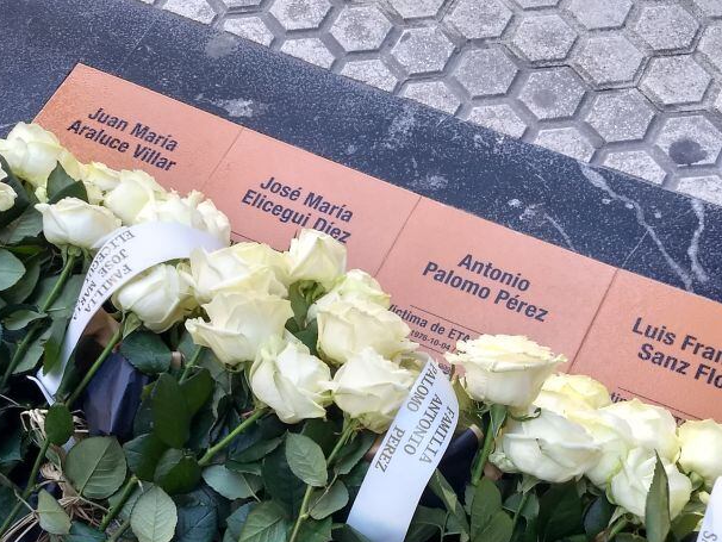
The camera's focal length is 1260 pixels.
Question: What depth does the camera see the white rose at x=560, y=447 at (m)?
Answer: 0.728

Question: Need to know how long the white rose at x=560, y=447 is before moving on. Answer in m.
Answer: 0.076

